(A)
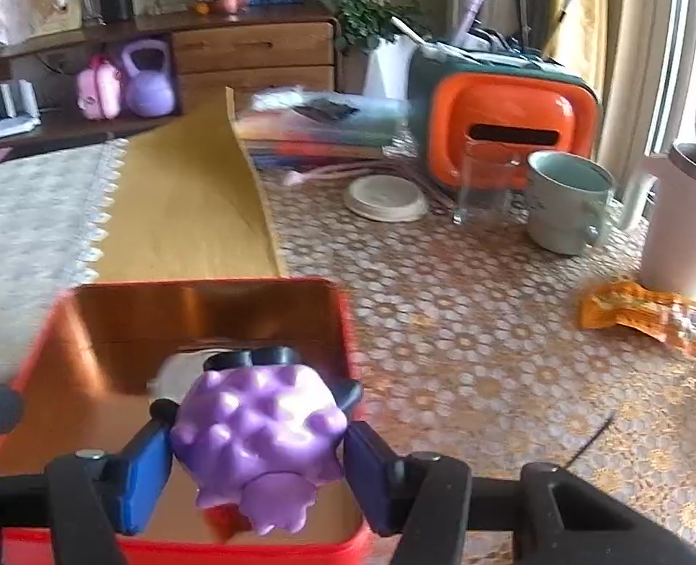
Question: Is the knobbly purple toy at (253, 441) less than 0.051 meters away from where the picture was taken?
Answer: nope

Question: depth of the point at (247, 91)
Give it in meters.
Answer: 1.64

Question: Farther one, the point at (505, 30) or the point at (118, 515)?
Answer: point at (505, 30)

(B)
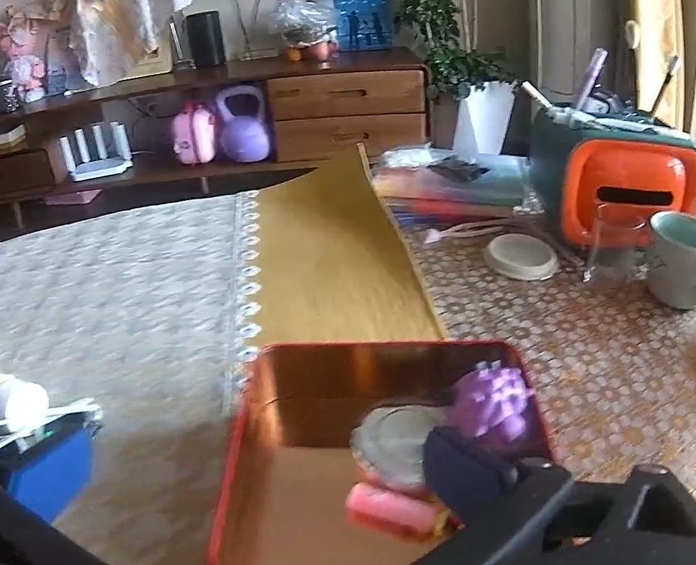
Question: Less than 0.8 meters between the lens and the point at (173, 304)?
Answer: yep

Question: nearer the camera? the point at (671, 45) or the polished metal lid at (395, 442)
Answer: polished metal lid at (395, 442)

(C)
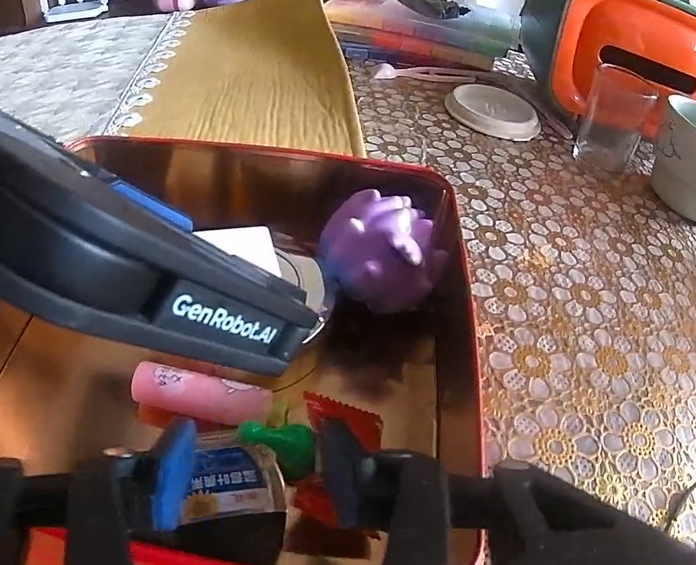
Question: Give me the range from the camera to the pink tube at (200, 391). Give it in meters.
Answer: 0.19

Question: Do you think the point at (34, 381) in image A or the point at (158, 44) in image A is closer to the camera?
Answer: point at (34, 381) in image A

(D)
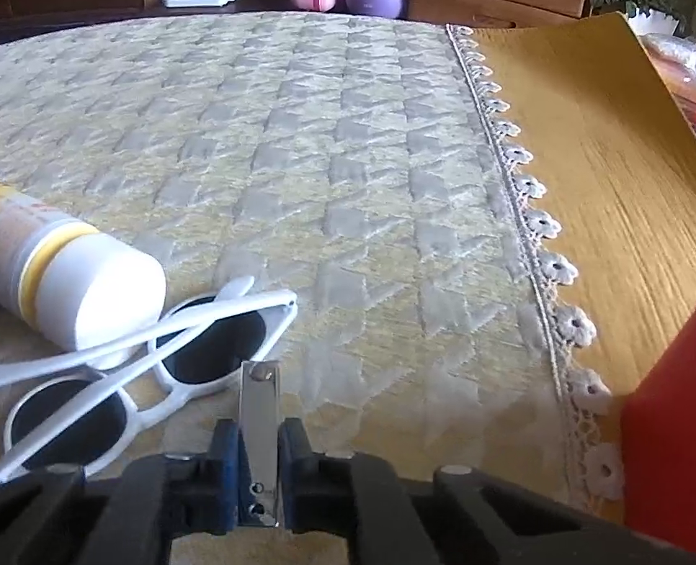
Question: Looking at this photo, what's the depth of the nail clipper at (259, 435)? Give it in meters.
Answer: 0.11

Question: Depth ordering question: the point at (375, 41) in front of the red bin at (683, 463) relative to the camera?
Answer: nope

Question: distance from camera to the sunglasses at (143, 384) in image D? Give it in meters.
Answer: 0.18

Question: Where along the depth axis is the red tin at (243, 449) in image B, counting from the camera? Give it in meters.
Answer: 0.30

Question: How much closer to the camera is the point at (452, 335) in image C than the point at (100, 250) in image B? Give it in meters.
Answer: 0.44

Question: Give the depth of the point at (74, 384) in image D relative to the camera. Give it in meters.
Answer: 0.17

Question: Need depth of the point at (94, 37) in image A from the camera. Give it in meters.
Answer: 1.51

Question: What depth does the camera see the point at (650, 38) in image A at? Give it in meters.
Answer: 1.29

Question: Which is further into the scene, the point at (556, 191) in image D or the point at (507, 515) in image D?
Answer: point at (556, 191) in image D

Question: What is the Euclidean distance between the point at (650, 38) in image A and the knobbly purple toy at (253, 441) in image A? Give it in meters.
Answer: 1.68

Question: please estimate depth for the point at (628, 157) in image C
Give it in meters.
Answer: 0.39

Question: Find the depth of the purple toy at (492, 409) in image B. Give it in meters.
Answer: 0.30

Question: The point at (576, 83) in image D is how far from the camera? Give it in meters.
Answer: 0.42

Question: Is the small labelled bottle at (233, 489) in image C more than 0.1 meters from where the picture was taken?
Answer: yep

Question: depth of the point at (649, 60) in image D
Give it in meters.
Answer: 0.39

